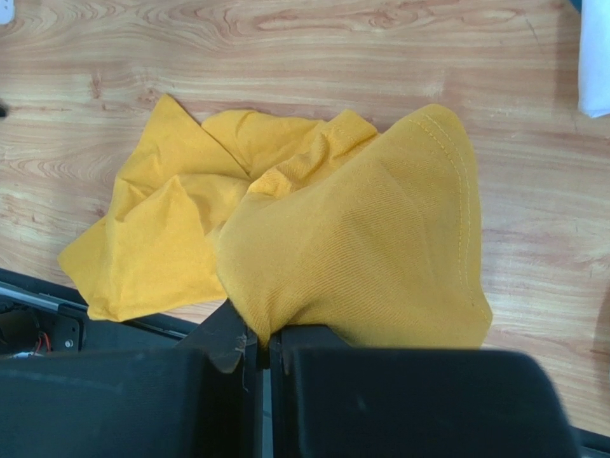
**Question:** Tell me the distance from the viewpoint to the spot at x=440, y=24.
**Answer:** ~40.1 cm.

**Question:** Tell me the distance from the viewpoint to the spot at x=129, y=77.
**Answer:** ~50.8 cm.

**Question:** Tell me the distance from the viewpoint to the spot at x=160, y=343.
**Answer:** ~51.9 cm.

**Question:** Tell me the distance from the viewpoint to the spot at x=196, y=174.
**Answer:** ~46.8 cm.

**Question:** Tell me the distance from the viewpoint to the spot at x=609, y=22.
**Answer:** ~30.3 cm.

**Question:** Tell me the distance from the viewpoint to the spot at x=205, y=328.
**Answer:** ~8.8 cm.

